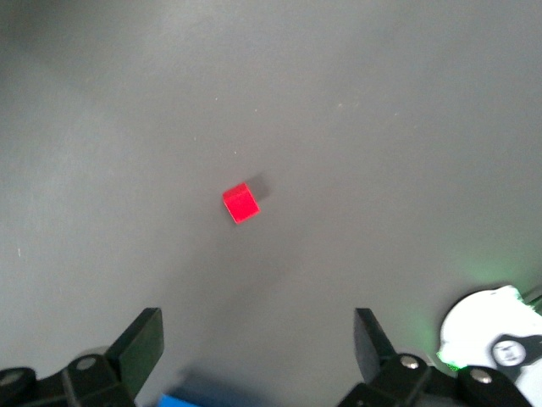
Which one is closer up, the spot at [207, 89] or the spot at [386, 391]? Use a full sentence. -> Comparing the spot at [207, 89] and the spot at [386, 391], the smaller distance from the camera belongs to the spot at [386, 391].
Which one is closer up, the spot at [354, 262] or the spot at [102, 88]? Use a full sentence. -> Comparing the spot at [354, 262] and the spot at [102, 88], the smaller distance from the camera belongs to the spot at [102, 88].
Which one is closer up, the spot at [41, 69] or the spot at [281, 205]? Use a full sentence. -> Comparing the spot at [41, 69] and the spot at [281, 205], the smaller distance from the camera belongs to the spot at [41, 69].
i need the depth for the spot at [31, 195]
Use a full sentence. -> From the viewpoint of this photo, the spot at [31, 195] is 40.0 cm away.
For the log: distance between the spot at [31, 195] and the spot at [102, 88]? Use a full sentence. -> As the crow flies, the spot at [31, 195] to the spot at [102, 88] is 16.0 cm.
